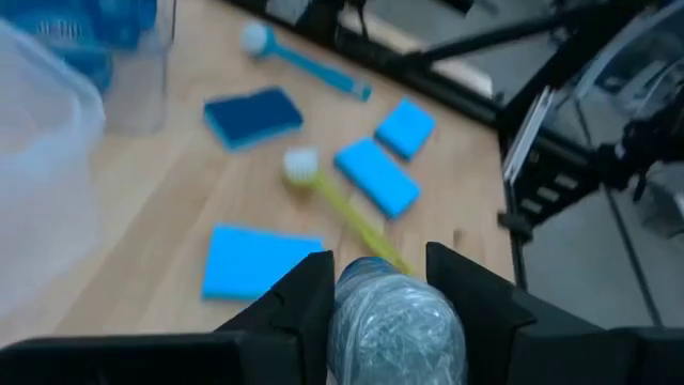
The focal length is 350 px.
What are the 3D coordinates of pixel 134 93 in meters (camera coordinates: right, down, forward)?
(-0.230, -0.112, 0.374)

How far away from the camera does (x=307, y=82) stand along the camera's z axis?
49.2 centimetres

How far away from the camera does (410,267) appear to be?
37.9 cm

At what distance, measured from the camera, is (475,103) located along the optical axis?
2.004 feet

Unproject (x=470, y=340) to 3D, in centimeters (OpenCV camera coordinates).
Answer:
(2.8, 3.2, 7.5)

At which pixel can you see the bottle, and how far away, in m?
[394,325], 0.071 m

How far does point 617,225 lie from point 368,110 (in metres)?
2.323

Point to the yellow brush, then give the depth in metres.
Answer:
(340, 203), 0.371 metres

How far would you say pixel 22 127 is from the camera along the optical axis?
0.768 feet

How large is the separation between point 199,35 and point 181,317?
371 millimetres

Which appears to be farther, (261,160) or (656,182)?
(656,182)

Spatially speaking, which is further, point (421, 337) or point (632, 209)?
point (632, 209)

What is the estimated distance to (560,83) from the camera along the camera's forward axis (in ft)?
1.712

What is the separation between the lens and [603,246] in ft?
6.354

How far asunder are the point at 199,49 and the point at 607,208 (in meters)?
2.561

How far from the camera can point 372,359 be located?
69 mm

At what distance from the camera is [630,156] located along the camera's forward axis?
0.606m

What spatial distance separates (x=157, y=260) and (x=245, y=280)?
76 millimetres

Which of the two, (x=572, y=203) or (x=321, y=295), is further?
(x=572, y=203)
